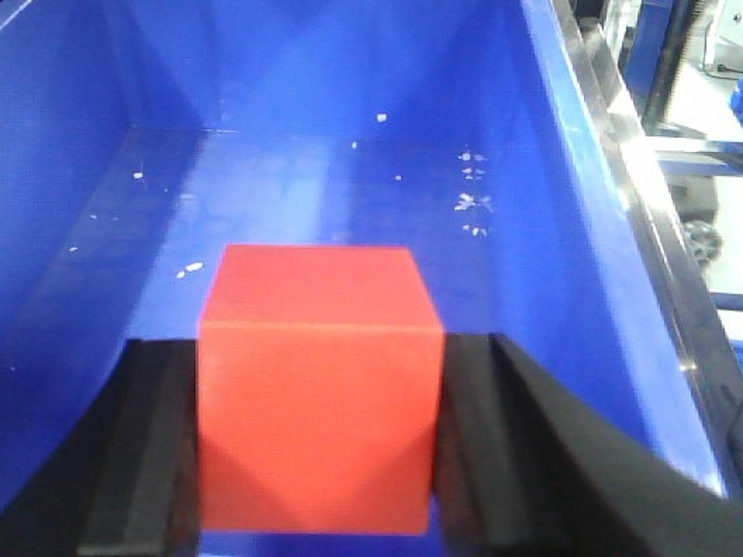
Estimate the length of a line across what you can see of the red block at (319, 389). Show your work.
True size: about 3.5 cm
Opposite edges: (197, 387), (439, 391)
Apparent size = sqrt((439 - 197)^2 + (391 - 387)^2) = 242 px
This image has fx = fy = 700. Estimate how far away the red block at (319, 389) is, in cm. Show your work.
Distance = focal length * true size / apparent size = 700 * 3.5 / 242 = 10.1 cm
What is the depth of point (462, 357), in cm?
10.4
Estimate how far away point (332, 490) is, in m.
0.107
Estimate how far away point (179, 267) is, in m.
0.495
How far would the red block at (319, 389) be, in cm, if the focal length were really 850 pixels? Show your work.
Distance = focal length * true size / apparent size = 850 * 3.5 / 242 = 12.3 cm
